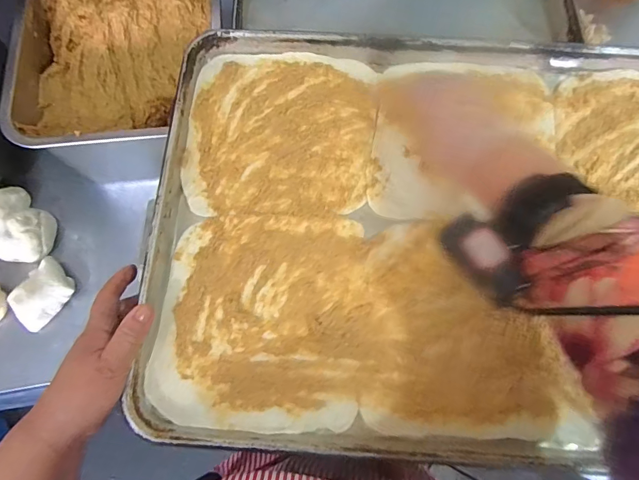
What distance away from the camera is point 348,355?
1.176 feet

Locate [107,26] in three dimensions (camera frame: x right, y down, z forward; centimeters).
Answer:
(-28.7, -28.8, 55.3)

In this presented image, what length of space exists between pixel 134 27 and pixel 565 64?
0.54 meters

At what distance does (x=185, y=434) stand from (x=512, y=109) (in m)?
0.44

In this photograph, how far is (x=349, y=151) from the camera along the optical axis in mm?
419

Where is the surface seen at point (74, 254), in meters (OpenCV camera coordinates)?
(-0.361, 0.021, 0.601)

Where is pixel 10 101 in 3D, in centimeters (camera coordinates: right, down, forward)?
(-37.5, -16.8, 49.5)

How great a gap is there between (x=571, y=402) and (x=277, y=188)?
31.9 centimetres

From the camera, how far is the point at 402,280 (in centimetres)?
37.7

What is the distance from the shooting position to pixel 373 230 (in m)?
0.39

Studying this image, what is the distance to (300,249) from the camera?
38.6 cm

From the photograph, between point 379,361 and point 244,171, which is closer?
point 379,361

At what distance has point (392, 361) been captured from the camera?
35.6 cm

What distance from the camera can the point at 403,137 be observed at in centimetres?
42.0

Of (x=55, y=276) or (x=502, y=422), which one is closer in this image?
(x=502, y=422)

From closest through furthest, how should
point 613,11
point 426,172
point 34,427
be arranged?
point 34,427 < point 426,172 < point 613,11

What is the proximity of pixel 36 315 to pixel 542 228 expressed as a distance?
1.925 feet

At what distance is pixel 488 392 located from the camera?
353 millimetres

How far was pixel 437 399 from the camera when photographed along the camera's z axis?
0.35 metres

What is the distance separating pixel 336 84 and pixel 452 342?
0.29m

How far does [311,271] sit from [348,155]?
0.413 ft

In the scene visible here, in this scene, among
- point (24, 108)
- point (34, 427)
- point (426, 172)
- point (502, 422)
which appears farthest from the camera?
point (24, 108)

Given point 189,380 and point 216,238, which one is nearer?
point 189,380
